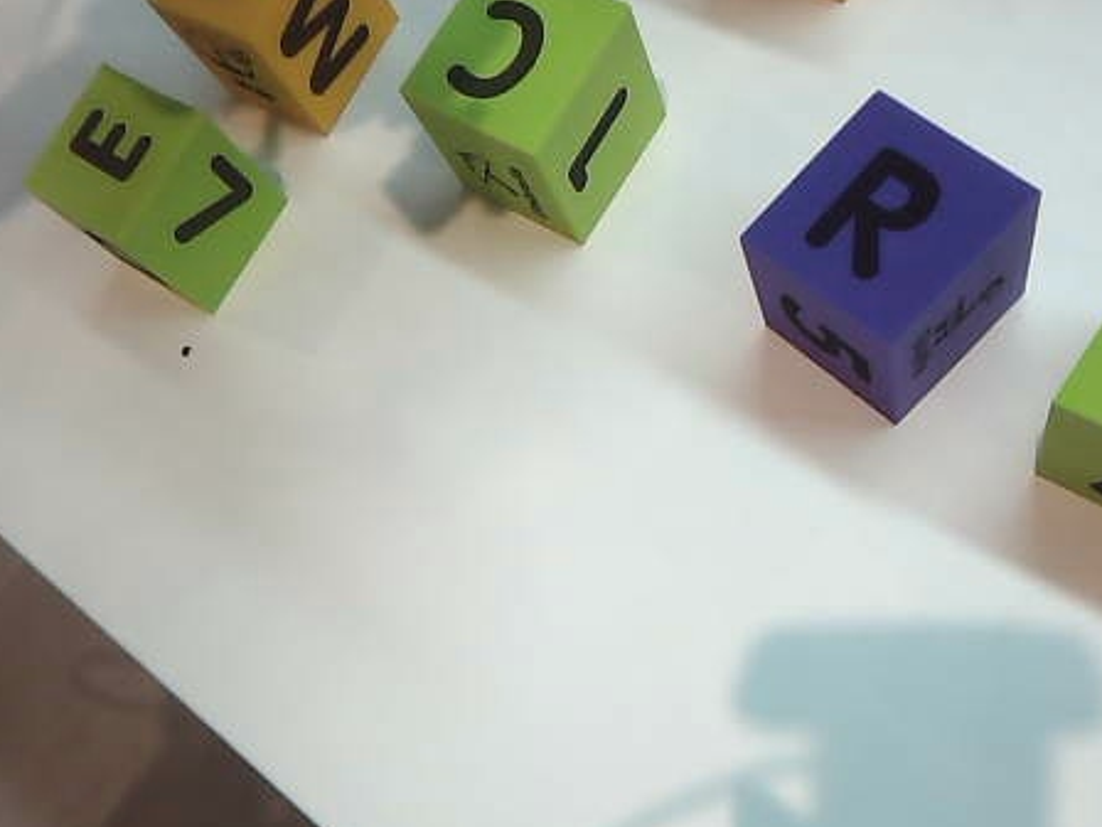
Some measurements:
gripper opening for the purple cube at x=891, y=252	65 millimetres
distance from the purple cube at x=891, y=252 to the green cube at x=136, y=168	236 millimetres
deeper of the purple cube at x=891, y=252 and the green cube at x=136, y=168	the green cube
